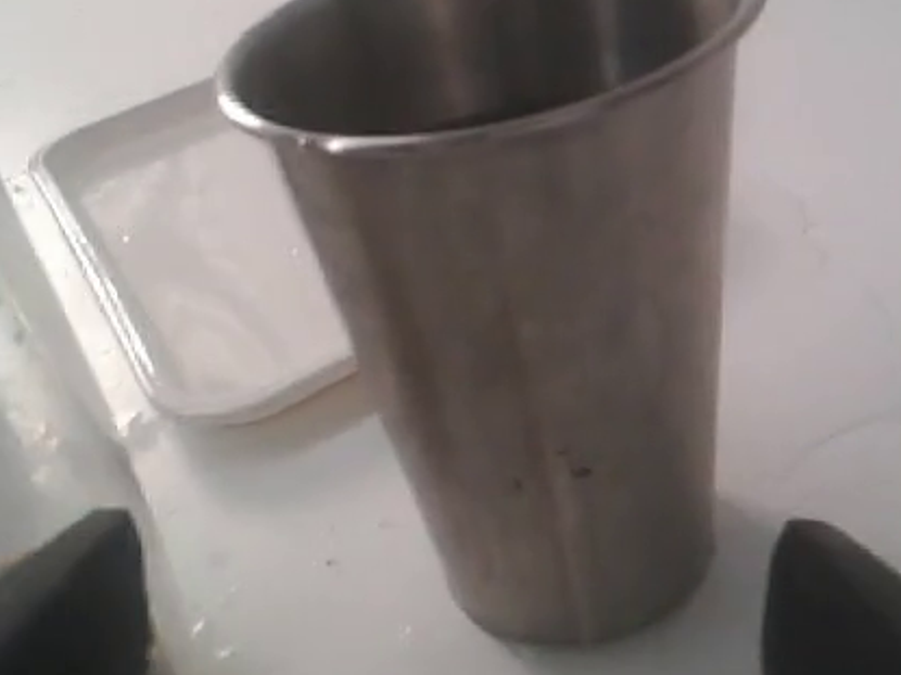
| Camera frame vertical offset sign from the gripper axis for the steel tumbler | Up. |
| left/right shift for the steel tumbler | Right by 0.8 centimeters. |
